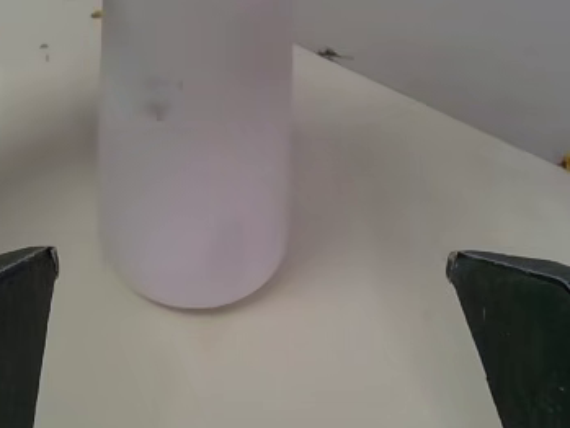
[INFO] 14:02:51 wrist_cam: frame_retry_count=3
[request] Give me the depth of point <286, 218>. (in inches)
[reply] About 10.3 inches from the camera.
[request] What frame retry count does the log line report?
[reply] 3 retries
[request] Can you tell how far point <244, 329> is from the camera, in inches?
[reply] It's about 10.3 inches away.
[request] The point at <196, 126> closer than point <355, 338>? (yes/no)
[reply] yes
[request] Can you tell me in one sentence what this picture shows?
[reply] A pale, translucent-looking object with a rounded end is on a plain off-white surface, with two dark gripper fingers at the lower left and right edges.
[request] What's the depth of point <13, 165> in this frame, in inches?
[reply] Maybe 12.0 inches.
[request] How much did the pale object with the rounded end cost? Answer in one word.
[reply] Unknown
